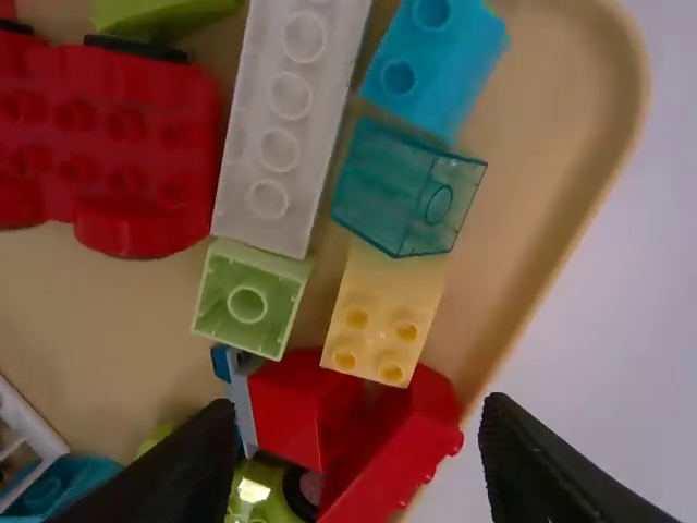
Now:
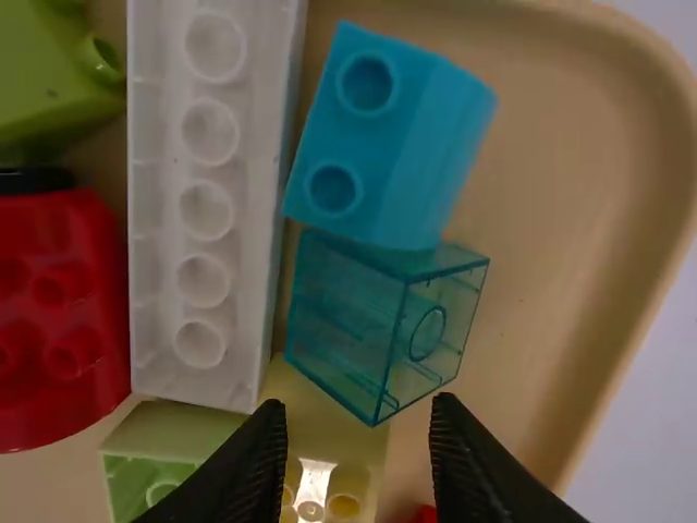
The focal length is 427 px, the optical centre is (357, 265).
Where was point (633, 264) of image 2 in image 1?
[587, 179]
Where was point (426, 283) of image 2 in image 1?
[447, 161]
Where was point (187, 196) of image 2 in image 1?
[277, 84]
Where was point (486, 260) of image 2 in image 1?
[485, 163]
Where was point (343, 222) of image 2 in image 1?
[401, 105]
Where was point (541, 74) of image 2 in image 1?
[543, 28]
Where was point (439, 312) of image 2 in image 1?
[448, 191]
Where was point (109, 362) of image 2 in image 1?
[197, 206]
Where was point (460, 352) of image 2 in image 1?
[456, 231]
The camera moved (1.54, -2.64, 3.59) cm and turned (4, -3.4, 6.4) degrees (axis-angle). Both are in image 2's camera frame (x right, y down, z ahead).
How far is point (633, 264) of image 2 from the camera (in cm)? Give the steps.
Match in image 1: (587, 179)
Lens distortion: small
With the camera's turn undone = (587, 179) rotated by (-4, 3.4, -6.4) degrees = (608, 180)
Disparity in y = 180 − 264 = -84 px
Pixels from centre = 180 − 265 = -85 px
Depth = (focal length × move down − pixels from centre × move ahead) ÷ disparity = (427 × (-2.64) − (-85) × 3.59) ÷ (-84) = (-1127.28 − (-305.15)) ÷ (-84) = -822.13 ÷ (-84) = 9.8 cm
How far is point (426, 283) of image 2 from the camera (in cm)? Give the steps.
Match in image 1: (447, 161)
Lens distortion: small
With the camera's turn undone = (447, 161) rotated by (-4, 3.4, -6.4) degrees = (462, 180)
Disparity in y = 180 − 283 = -103 px
Pixels from centre = 180 − 265 = -85 px
Depth = (focal length × move down − pixels from centre × move ahead) ÷ disparity = (427 × (-2.64) − (-85) × 3.59) ÷ (-103) = (-1127.28 − (-305.15)) ÷ (-103) = -822.13 ÷ (-103) = 8.0 cm
